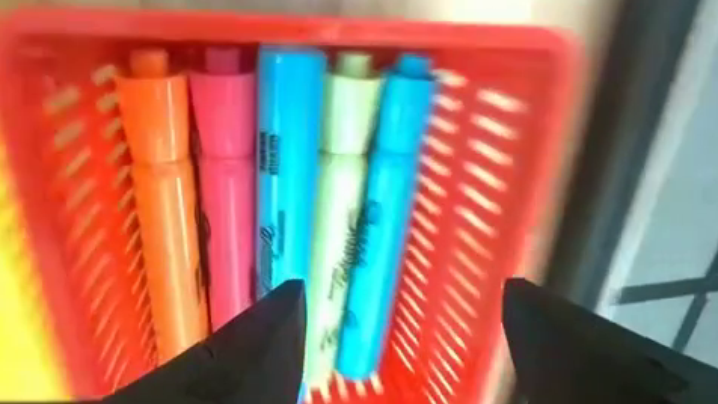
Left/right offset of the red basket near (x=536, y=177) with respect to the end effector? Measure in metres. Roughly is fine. Close to 0.03 m to the right.
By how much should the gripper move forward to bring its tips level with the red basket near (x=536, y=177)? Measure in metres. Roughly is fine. Close to 0.02 m.
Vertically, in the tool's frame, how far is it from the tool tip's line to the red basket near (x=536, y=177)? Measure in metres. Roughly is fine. The red basket near (x=536, y=177) is 0.02 m up.
